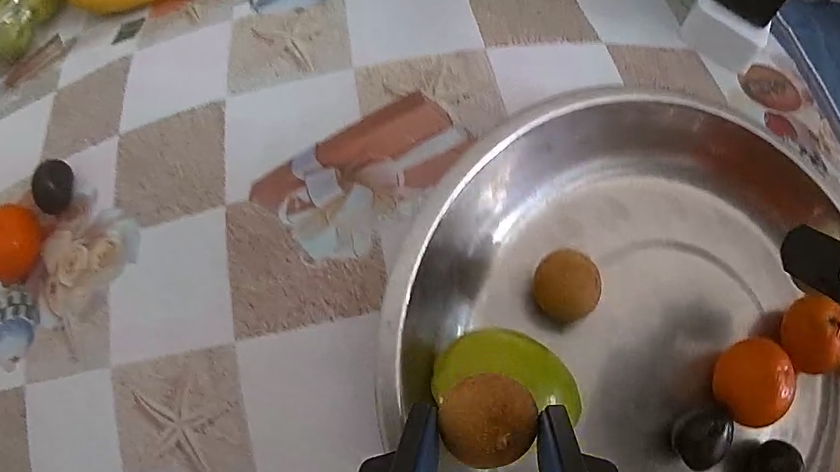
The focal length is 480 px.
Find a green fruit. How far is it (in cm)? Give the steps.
Pixel: (506, 352)
Opposite edges: (435, 360), (574, 381)
Size in pixels = √((574 − 435)² + (381 − 360)²) = 141 px
Real size ≈ 4.7 cm
Distance = focal length × real size ÷ size in pixels = 480 × 4.7 ÷ 141 = 16.0 cm
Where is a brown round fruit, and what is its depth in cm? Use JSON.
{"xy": [489, 419], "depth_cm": 11.4}
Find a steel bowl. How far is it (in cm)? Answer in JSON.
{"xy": [680, 201], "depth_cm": 20.9}
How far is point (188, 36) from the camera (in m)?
0.21
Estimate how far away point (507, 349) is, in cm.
15.2
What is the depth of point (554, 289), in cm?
17.4
